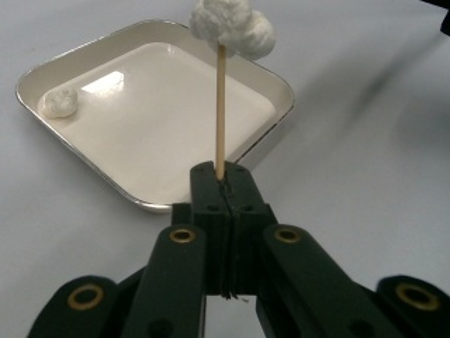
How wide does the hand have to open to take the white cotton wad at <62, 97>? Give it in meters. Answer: 0.020 meters
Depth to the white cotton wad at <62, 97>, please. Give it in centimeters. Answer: 19.5 centimeters
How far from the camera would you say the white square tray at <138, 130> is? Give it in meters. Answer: 0.205 meters
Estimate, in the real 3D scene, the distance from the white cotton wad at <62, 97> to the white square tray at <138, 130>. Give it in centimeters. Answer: 5.2 centimeters
